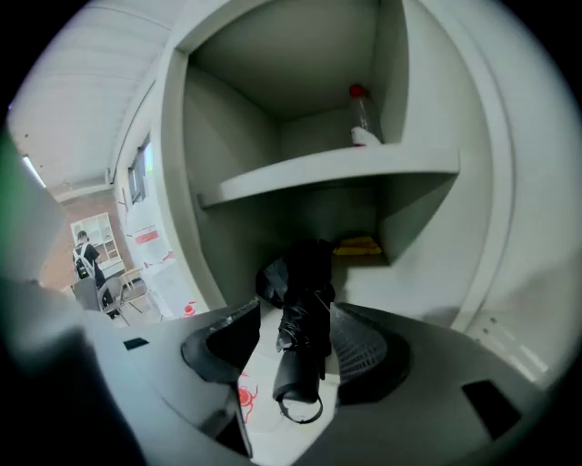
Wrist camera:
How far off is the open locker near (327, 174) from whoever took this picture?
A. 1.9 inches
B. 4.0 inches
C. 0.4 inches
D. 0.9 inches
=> B
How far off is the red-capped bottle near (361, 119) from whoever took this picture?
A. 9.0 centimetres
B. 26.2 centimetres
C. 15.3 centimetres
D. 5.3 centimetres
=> B
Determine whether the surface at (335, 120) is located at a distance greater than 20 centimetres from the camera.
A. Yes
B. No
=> A
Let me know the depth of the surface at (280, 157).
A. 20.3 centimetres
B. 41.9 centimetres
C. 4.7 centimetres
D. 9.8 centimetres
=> B
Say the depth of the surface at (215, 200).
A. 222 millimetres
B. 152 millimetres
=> B
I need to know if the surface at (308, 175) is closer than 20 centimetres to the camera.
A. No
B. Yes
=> B
